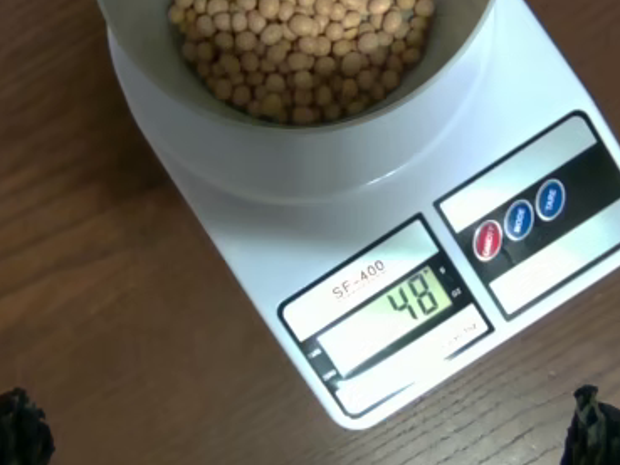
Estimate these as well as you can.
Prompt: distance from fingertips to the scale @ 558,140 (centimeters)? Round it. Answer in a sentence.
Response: The scale @ 558,140 sits 16 centimeters from the gripper's fingertips.

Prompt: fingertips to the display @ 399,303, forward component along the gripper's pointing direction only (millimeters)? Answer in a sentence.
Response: The gripper's remaining advance to be level with the display @ 399,303 is 109 millimeters.

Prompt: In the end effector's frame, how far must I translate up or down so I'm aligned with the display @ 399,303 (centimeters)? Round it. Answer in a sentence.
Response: For the arm to point straight at the display @ 399,303, its up/down shift in the gripper's frame is 4 centimeters down.

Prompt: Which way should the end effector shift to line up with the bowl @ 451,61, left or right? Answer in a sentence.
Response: Relative to the end effector, the bowl @ 451,61 falls on the right.

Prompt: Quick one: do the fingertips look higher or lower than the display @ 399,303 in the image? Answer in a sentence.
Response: The fingertips are lower in the image.

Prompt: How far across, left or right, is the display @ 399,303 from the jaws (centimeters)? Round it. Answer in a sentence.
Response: Measured sideways from the fingers, the position of the display @ 399,303 is 4 centimeters to the right.

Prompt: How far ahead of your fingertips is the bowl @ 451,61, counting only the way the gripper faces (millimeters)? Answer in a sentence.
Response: The along-axis distance from the fingertips to the bowl @ 451,61 works out to 81 millimeters.

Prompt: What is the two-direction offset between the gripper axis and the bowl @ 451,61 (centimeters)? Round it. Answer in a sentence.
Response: In the end effector's frame, pointing the fingers straight at the bowl @ 451,61 calls for a shift of 4 centimeters to the right and 5 centimeters up.

